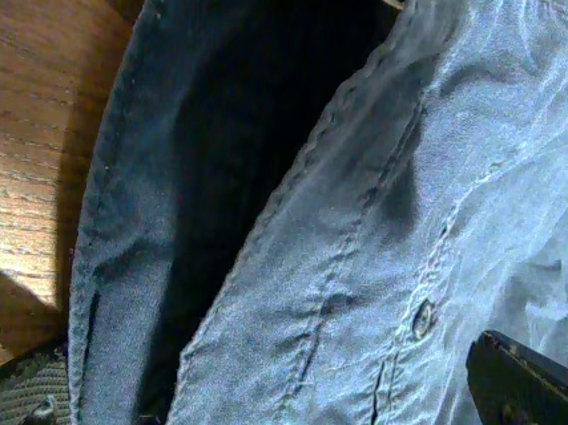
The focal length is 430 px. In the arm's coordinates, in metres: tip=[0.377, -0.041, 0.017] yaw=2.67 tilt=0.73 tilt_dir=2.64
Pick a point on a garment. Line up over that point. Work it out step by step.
Garment: at (482, 110)
Going straight down, the gripper lands at: (250, 337)
Gap right in the picture ≈ 0.076 m
Gap up in the picture ≈ 0.042 m
Picture right, in the arm's axes = (cos(yaw), sin(yaw)) = (cos(2.67), sin(2.67)) = (-0.891, 0.454)
Picture up, in the arm's axes = (-sin(yaw), cos(yaw)) = (-0.454, -0.891)
Move = gap right · picture right + gap up · picture up = 0.076 · (-0.891, 0.454) + 0.042 · (-0.454, -0.891) = (-0.087, -0.003) m
Target = tip + move = (0.377, -0.041) + (-0.087, -0.003) = (0.290, -0.044) m
Length of the move = √((-0.087)² + (-0.003)²) = 0.087 m
Lined up to begin with (within 0.02 m)? 0.087 ≥ 0.02, so no
